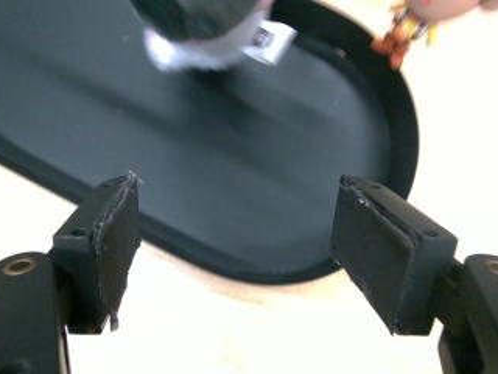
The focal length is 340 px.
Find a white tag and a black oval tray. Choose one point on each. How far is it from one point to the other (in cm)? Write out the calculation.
White tag: at (274, 35), depth ~ 20.7 cm
Black oval tray: at (240, 141), depth ~ 20.3 cm
Difference across the image ~ 6.9 cm
Depth difference = 20.7 - 20.3 = 0.4 cm
Straight-line distance = sqrt(difference across the image**2 + depth difference**2) = sqrt(6.9**2 + 0.4**2) = 6.9 cm
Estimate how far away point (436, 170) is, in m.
0.20
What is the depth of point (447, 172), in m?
0.20
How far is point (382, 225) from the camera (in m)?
0.08
